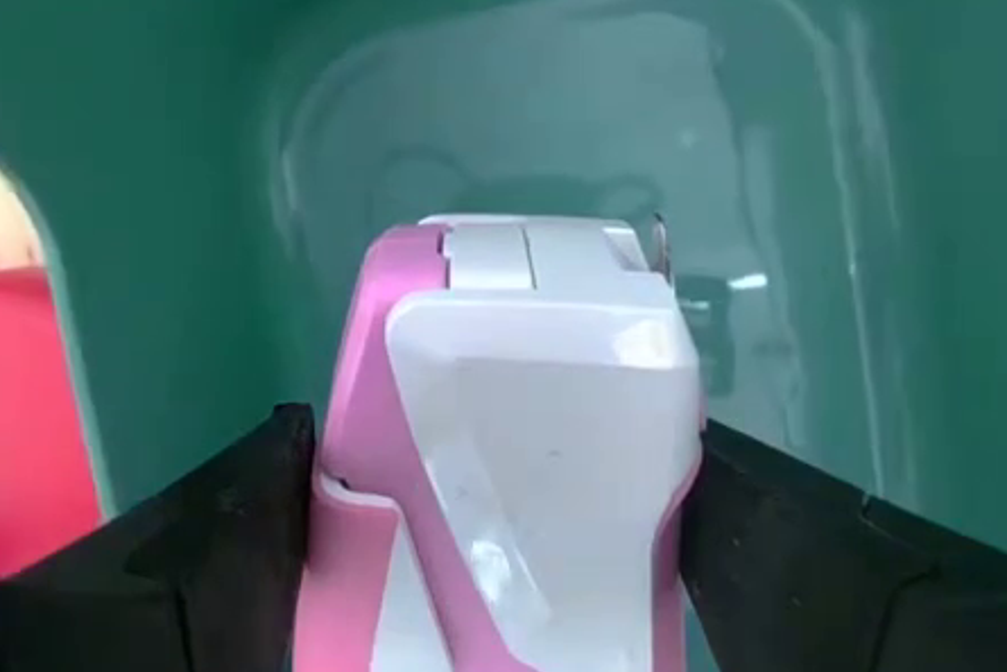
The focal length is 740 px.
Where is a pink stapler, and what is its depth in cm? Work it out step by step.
Pixel: (512, 453)
Endpoints: (319, 459), (689, 485)
Apparent span = √((689 − 319)² + (485 − 459)²) = 371 px
Physical span ≈ 4.4 cm
Distance from the camera = focal length × physical span / apparent span = 740 × 4.4 / 371 = 8.8 cm
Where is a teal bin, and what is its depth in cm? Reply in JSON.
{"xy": [254, 80], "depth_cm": 17.5}
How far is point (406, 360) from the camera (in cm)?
8.1
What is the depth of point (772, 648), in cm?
7.6
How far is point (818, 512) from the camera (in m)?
0.07
